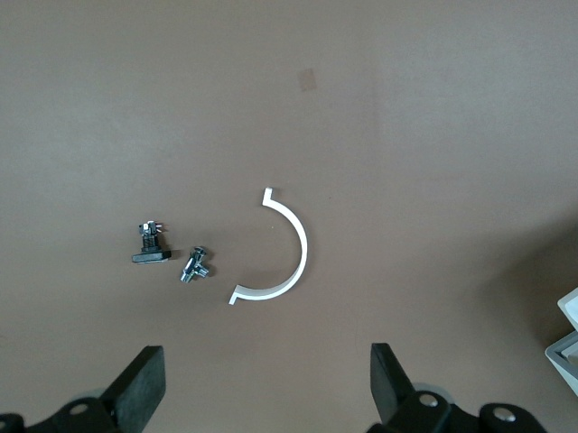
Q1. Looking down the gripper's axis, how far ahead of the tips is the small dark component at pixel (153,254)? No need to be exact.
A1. 0.38 metres.

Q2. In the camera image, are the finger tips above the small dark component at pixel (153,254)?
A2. No.

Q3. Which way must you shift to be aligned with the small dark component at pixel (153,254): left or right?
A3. Left.

